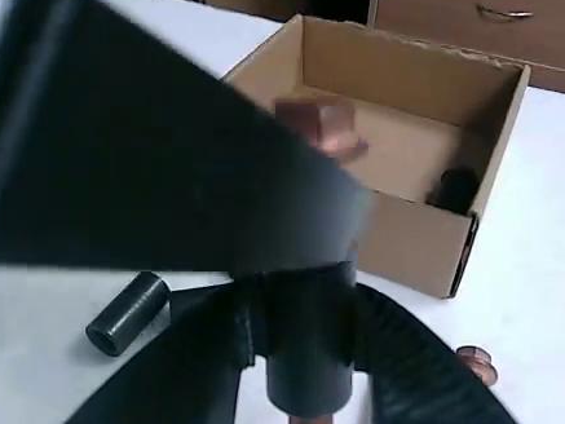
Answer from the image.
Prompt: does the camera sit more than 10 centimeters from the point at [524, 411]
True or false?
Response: true

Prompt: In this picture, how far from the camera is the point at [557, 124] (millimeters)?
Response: 393 millimeters

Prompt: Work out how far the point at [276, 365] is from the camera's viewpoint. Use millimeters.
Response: 129 millimeters

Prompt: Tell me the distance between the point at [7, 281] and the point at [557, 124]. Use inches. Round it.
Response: 14 inches

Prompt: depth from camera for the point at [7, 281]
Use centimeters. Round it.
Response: 28 centimeters

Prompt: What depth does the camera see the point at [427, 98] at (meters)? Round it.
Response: 0.38 meters

